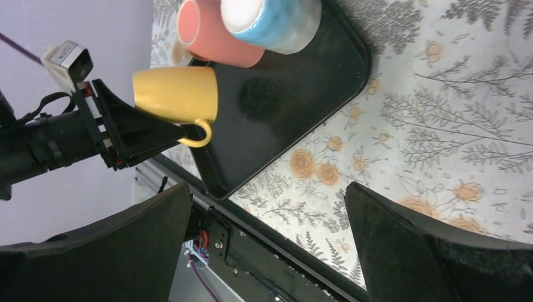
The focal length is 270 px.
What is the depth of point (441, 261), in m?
0.066
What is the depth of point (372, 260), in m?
0.110
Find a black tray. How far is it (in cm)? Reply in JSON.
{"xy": [280, 97], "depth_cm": 37.7}
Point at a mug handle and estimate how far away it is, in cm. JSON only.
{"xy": [195, 144], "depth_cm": 36.4}
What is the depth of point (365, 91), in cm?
29.8
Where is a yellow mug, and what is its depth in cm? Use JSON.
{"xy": [175, 90], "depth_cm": 33.6}
